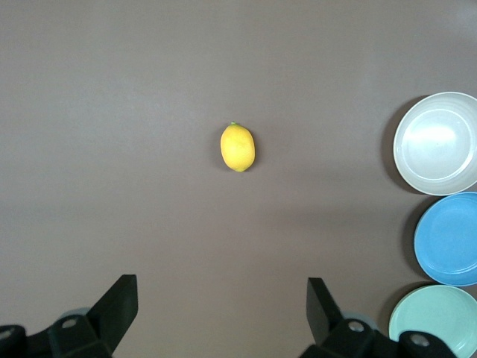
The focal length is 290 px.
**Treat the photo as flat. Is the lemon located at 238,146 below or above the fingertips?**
Above.

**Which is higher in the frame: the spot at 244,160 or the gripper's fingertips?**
The spot at 244,160.

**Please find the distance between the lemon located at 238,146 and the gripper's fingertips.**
380 mm.

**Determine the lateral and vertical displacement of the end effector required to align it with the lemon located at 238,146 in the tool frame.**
Right 6 mm; up 95 mm.

